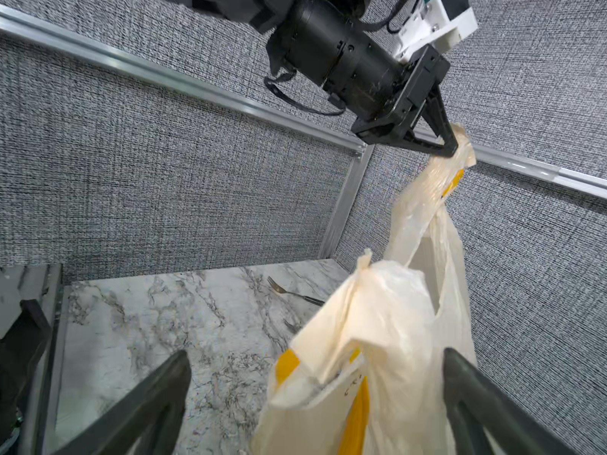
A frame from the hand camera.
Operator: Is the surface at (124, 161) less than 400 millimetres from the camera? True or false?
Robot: False.
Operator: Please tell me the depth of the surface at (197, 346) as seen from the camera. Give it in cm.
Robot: 48.5
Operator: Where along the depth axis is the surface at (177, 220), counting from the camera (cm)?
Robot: 66.0
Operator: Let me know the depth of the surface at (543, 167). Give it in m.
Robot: 0.482
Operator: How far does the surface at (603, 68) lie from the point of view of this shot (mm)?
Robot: 443
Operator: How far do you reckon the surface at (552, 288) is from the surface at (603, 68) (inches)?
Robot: 16.0
